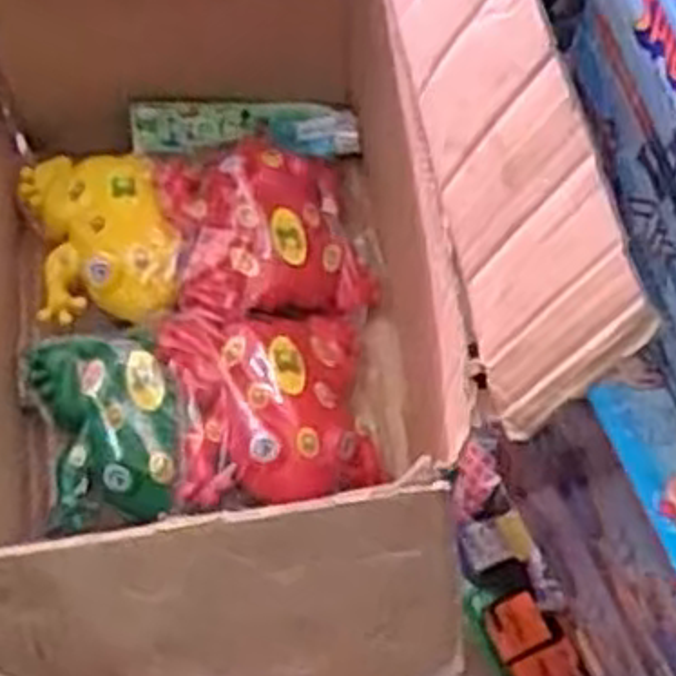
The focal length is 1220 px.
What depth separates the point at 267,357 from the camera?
2.831ft

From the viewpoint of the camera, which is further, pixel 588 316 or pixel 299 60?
pixel 299 60

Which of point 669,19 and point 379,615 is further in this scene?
point 379,615

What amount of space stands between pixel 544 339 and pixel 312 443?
251 millimetres

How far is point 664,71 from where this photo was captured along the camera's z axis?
2.073 ft

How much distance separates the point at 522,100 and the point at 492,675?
34.84 inches

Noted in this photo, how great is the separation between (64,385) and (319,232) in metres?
0.22

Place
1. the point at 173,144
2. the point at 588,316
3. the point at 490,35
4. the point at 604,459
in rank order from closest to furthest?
1. the point at 588,316
2. the point at 490,35
3. the point at 604,459
4. the point at 173,144

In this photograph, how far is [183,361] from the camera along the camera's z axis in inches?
34.46

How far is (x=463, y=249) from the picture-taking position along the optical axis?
71.1 cm

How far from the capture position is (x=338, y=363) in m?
0.91

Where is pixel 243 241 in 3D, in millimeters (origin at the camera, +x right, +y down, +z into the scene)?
(-71, -73, 924)

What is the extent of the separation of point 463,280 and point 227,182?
0.29m

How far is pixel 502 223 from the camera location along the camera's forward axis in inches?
26.70

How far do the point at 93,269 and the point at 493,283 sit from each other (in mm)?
366

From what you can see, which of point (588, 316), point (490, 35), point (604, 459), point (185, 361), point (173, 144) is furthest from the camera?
point (173, 144)

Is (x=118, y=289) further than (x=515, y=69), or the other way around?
(x=118, y=289)

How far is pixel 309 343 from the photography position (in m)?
0.90

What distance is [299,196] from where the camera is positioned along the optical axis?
94.0 centimetres

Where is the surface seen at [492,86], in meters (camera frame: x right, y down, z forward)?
(0.086, -0.140, 0.672)

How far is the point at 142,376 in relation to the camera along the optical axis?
88.1cm

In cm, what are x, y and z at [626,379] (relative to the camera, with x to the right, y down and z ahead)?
(18.1, 2.6, 75.6)

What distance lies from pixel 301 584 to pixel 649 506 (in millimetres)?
213
